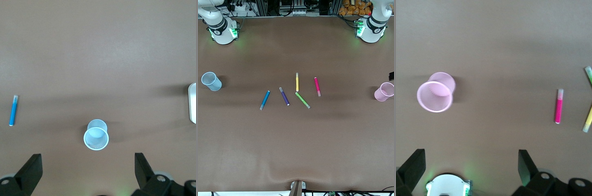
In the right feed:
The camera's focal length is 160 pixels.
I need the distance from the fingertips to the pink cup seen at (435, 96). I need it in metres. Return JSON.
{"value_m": 0.368}
